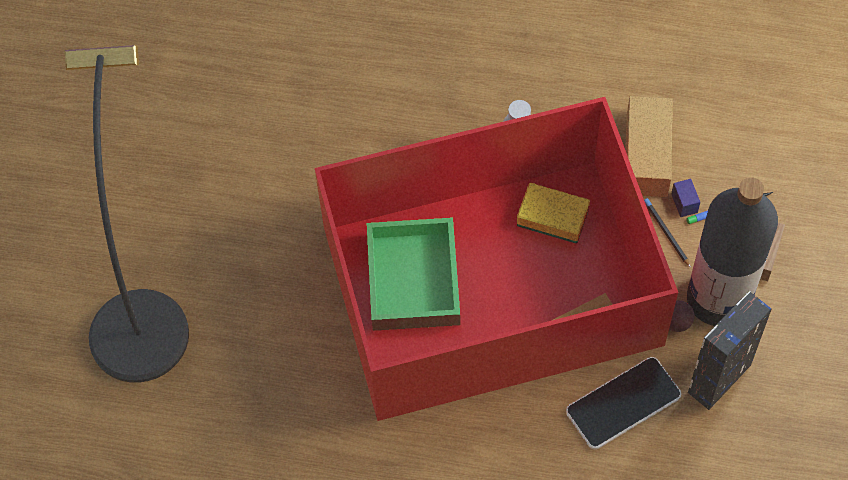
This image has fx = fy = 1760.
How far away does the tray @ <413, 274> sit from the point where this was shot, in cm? 243
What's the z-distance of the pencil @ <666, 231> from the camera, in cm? 245
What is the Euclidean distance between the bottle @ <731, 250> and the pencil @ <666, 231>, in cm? 26
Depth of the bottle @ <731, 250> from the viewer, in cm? 219
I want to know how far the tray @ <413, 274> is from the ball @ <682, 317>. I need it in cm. 37
